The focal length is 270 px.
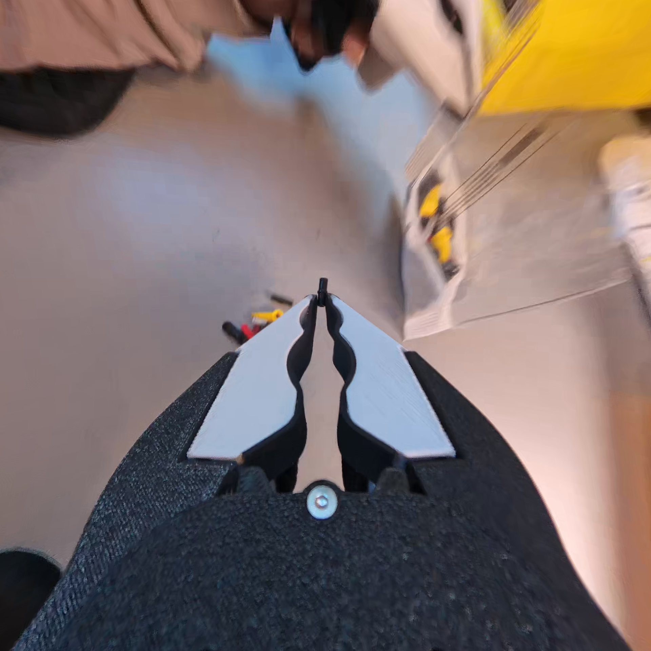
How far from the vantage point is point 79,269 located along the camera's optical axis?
0.19 meters

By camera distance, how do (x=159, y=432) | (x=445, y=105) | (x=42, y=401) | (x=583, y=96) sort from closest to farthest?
1. (x=159, y=432)
2. (x=445, y=105)
3. (x=42, y=401)
4. (x=583, y=96)

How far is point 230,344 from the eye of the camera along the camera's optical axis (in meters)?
0.19

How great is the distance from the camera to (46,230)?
199mm

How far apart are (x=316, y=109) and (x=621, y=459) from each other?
356 millimetres

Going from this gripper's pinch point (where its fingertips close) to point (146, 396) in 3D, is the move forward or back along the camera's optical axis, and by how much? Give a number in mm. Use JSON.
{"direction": "forward", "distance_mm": 25}

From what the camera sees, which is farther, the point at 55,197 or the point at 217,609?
the point at 55,197

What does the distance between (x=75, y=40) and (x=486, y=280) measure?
0.35 m

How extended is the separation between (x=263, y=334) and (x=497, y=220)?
0.22 meters

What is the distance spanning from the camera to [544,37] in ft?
0.62

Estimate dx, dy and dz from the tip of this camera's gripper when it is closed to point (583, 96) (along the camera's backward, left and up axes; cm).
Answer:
(-9.0, -22.9, 18.9)

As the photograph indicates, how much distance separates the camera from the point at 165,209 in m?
0.21

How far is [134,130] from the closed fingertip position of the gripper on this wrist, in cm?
22.4

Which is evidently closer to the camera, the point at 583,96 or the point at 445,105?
the point at 445,105

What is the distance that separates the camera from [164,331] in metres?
0.19

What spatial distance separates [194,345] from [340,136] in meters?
0.21

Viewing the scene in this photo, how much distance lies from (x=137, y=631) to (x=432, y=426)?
0.07 m

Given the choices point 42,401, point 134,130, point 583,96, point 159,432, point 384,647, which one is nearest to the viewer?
point 384,647

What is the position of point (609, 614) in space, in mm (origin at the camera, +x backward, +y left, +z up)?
(-166, -172, -175)

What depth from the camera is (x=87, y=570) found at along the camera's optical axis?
46 mm

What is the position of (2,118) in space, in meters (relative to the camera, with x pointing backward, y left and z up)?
(-0.206, 0.243, 0.156)

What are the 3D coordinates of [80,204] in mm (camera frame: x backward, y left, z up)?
(-205, 184, 91)

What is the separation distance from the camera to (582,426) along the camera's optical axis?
7.54 inches

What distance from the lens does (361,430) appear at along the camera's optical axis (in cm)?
6.9

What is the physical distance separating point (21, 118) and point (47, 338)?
172mm

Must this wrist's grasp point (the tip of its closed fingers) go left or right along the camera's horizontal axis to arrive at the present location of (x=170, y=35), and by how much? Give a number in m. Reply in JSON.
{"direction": "left", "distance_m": 0.112}

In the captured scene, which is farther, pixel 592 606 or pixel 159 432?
pixel 159 432
